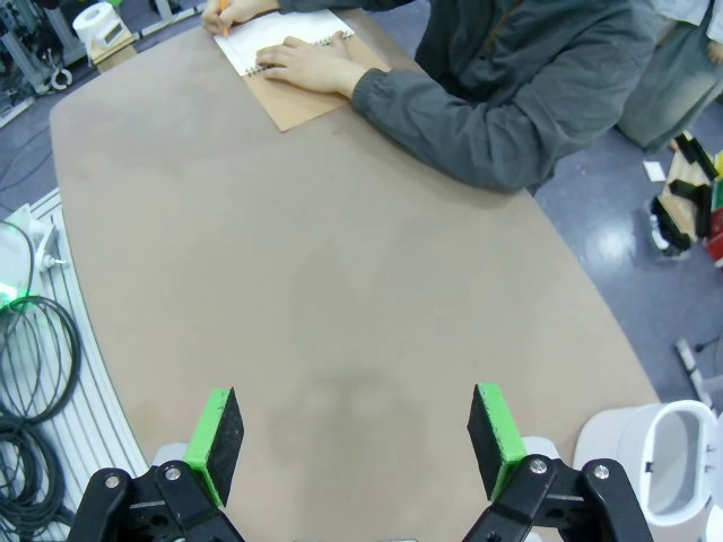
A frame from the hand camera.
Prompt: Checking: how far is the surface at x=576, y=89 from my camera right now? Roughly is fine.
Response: It's 412 millimeters away.

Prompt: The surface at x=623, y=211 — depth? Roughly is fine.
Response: I'd estimate 1575 millimeters.

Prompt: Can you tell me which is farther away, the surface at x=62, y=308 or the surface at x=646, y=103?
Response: I think the surface at x=646, y=103.

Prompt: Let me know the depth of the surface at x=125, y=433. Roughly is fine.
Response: Somewhere near 529 millimeters.

